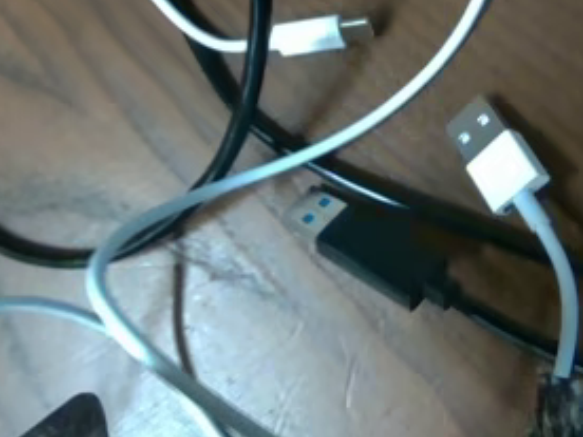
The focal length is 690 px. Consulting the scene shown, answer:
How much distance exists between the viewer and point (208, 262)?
0.179 meters

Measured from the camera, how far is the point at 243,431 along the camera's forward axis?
6.94 inches

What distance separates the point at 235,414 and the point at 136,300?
0.131 ft

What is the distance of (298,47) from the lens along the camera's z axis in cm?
16.8

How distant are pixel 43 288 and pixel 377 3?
118mm

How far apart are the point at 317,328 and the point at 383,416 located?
0.027m

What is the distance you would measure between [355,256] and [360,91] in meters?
0.041

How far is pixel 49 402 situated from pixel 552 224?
0.141m

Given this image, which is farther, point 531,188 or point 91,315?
point 91,315

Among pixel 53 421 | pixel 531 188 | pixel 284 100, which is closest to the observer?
pixel 53 421

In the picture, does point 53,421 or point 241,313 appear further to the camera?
point 241,313

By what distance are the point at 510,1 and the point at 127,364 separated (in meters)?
0.134

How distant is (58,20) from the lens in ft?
0.624

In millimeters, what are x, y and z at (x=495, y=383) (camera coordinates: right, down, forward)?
(48, 39, 160)

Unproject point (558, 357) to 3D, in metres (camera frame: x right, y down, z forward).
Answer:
(0.060, 0.031, 0.152)

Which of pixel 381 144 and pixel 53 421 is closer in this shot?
pixel 53 421

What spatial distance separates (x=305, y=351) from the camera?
0.172 meters

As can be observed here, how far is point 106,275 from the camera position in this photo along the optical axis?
0.610 feet

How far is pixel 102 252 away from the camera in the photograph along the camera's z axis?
0.181 meters

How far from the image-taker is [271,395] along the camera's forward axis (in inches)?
6.88

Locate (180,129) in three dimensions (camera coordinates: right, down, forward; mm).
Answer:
(-29, -23, 181)

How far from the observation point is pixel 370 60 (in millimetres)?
168

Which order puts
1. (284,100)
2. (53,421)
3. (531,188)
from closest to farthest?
(53,421), (531,188), (284,100)
